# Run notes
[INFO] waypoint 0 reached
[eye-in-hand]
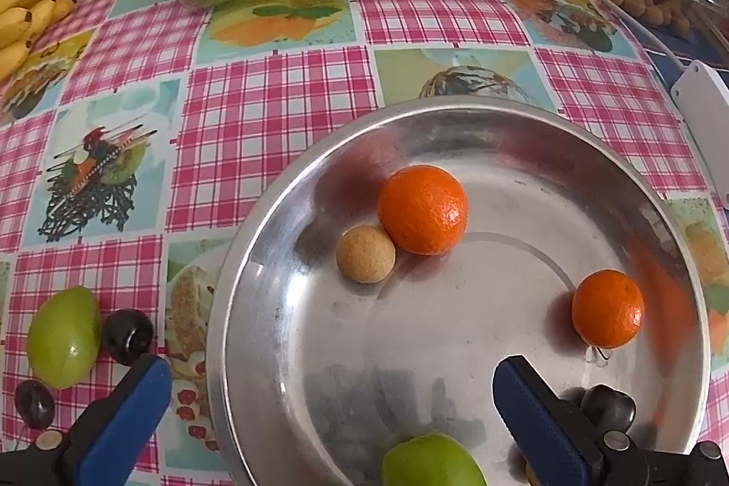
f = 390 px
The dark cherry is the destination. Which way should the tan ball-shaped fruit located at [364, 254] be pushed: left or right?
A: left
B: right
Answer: B
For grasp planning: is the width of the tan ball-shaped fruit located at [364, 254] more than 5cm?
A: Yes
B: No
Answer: B
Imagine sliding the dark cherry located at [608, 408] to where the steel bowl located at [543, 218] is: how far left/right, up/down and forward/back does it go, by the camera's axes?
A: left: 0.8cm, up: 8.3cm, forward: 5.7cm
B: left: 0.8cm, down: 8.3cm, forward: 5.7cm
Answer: A
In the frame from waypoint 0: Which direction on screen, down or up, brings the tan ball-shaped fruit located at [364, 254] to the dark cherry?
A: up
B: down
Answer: B
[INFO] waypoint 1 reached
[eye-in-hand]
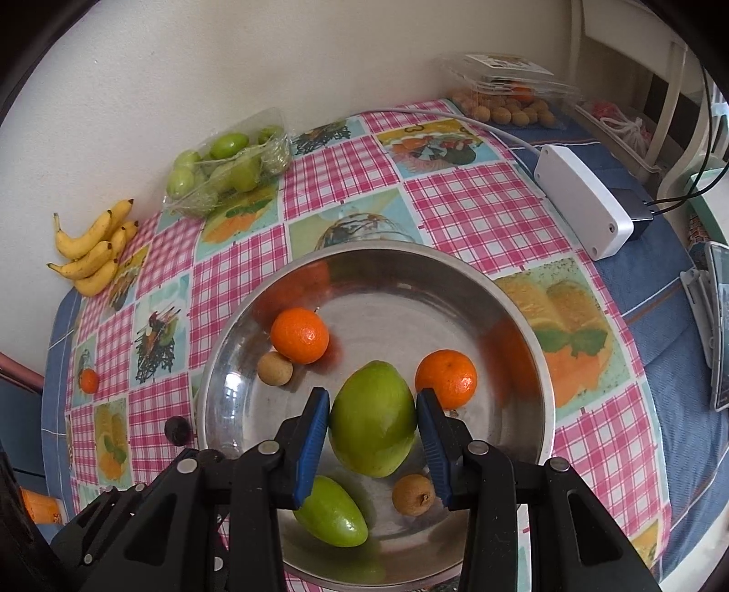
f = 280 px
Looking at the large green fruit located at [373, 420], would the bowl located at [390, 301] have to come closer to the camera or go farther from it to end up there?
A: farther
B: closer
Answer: B
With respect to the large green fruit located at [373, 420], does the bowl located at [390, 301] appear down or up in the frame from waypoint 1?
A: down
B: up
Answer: B
